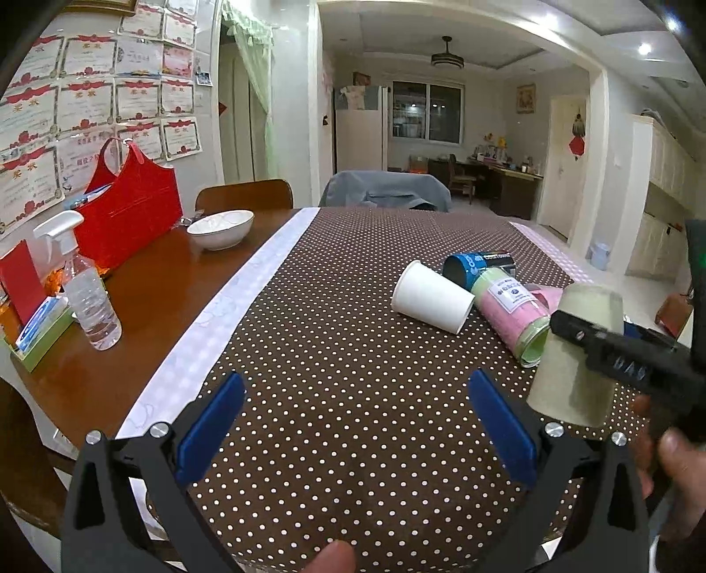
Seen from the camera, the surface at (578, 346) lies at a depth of 0.142 metres.
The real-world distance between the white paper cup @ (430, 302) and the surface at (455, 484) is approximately 0.199 metres.
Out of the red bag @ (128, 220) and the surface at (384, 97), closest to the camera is the red bag @ (128, 220).
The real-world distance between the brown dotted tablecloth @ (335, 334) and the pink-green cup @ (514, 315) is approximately 0.210 metres.
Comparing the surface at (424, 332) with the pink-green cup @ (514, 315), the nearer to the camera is the pink-green cup @ (514, 315).
